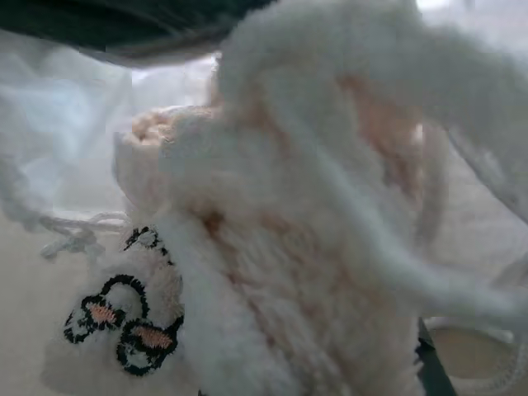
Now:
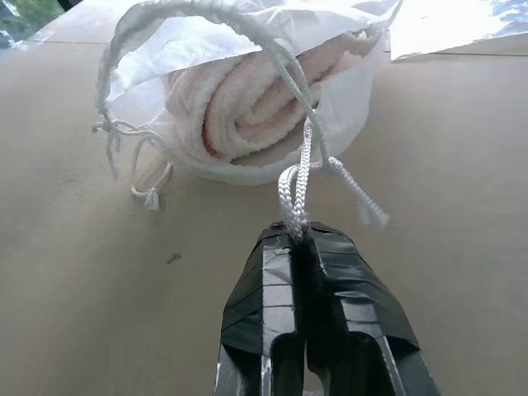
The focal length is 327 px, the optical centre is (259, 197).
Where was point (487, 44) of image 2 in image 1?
out of view
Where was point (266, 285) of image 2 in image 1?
moved
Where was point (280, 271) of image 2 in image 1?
moved
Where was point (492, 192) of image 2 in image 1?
out of view
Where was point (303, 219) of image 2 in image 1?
moved
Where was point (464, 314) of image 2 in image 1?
out of view
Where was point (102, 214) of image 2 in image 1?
hidden
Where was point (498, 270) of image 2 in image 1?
out of view
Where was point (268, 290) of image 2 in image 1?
moved
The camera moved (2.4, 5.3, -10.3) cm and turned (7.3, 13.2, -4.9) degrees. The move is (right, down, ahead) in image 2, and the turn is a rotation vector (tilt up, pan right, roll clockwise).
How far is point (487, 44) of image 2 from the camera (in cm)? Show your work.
Same point in image 1: out of view, so can't triangulate
Estimated depth ≈ 23.0 cm
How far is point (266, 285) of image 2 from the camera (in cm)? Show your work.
Same point in image 1: it moved, so can't triangulate
Estimated depth ≈ 6.3 cm
